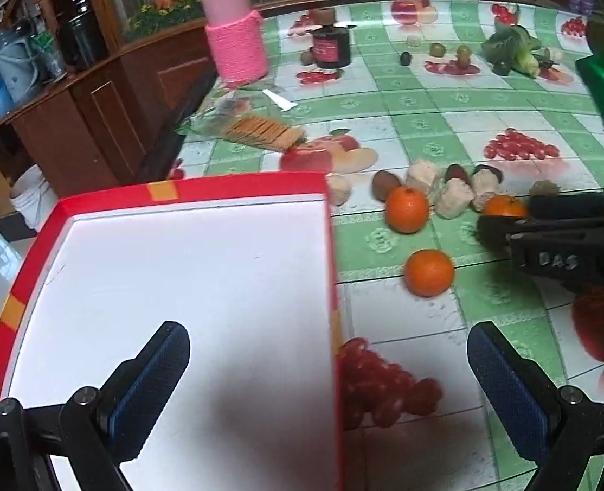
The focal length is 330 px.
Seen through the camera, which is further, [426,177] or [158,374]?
[426,177]

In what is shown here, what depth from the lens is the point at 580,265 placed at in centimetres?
10.5

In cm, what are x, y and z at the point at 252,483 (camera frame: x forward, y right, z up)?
(13.9, -2.8, -12.2)

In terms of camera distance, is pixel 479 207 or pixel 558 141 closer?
pixel 479 207

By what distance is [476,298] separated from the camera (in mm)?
188

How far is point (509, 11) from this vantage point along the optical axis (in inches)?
17.25

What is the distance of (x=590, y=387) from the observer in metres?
0.130

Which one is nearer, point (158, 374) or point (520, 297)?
point (158, 374)

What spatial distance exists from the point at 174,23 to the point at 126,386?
4.537ft

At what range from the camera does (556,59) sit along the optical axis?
39.0cm

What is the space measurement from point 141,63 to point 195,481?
55.48 inches

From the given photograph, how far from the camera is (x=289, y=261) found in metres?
0.225

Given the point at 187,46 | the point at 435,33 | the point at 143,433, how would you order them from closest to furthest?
the point at 143,433, the point at 435,33, the point at 187,46

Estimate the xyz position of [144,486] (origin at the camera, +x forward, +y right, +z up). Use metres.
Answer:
(0.135, -0.091, -0.135)

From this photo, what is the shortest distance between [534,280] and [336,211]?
156 mm

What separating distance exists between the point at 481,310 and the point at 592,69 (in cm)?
15.0

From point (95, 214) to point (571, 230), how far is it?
1.181 ft

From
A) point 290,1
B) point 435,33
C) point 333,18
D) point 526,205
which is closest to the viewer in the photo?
point 526,205

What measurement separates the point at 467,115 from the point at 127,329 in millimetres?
377

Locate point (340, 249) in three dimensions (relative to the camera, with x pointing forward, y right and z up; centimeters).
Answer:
(23.4, 2.7, -0.3)

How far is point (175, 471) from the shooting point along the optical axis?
14.2cm

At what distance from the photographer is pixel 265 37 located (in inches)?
20.93

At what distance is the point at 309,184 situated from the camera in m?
0.249
